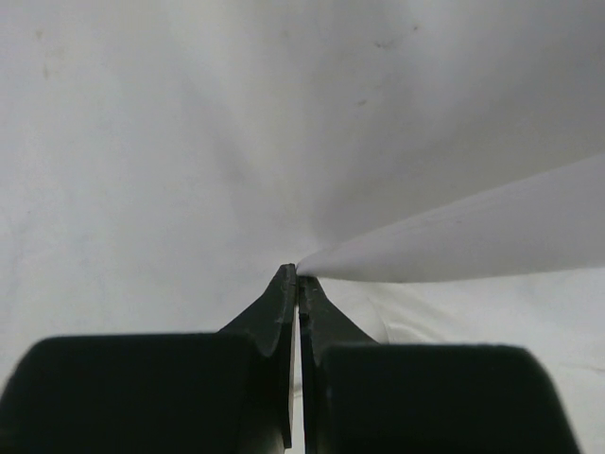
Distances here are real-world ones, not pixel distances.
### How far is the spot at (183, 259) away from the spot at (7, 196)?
about 115mm

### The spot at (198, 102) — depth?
about 172mm

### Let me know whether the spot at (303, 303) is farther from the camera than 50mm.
yes

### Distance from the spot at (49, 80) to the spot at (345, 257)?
about 174mm

